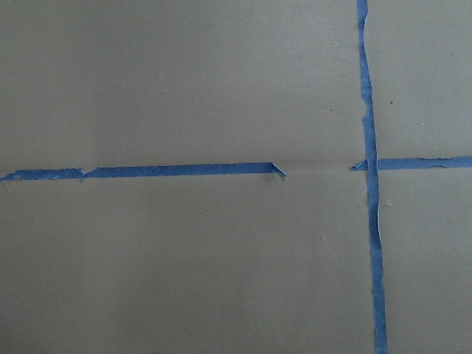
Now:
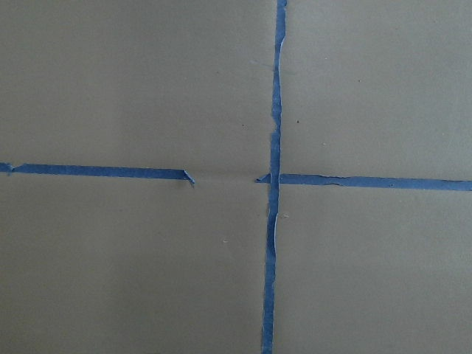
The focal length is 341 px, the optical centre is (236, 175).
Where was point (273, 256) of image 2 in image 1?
[378, 249]
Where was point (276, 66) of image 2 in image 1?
[361, 45]
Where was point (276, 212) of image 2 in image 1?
[377, 201]
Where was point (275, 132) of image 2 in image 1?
[367, 115]
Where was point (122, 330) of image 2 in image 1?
[219, 342]
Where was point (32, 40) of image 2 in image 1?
[96, 36]
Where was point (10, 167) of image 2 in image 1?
[82, 173]
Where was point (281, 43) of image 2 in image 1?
[364, 20]
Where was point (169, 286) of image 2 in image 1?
[268, 289]
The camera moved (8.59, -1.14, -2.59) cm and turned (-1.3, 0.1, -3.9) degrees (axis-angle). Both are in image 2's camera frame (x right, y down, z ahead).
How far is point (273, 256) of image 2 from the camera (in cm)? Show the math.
Same point in image 1: (378, 249)
Lens distortion: small
Corrected for the turn = (378, 249) rotated by (1.3, -0.1, 3.9) degrees = (372, 250)
Shift in x = 372 − 273 = 99 px
Pixels from centre = 372 − 236 = 136 px
Depth = (focal length × move right − pixels from centre × move ahead) ÷ shift = (341 × 8.59 − 136 × (-2.59)) ÷ 99 = (2929.19 − (-352.24)) ÷ 99 = 3281.43 ÷ 99 = 33.1 cm
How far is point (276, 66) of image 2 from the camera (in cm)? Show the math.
Same point in image 1: (361, 45)
Lens distortion: small
Corrected for the turn = (361, 45) rotated by (1.3, -0.1, 3.9) degrees = (370, 45)
Shift in x = 370 − 276 = 94 px
Pixels from centre = 370 − 236 = 134 px
Depth = (focal length × move right − pixels from centre × move ahead) ÷ shift = (341 × 8.59 − 134 × (-2.59)) ÷ 94 = (2929.19 − (-347.06)) ÷ 94 = 3276.25 ÷ 94 = 34.9 cm
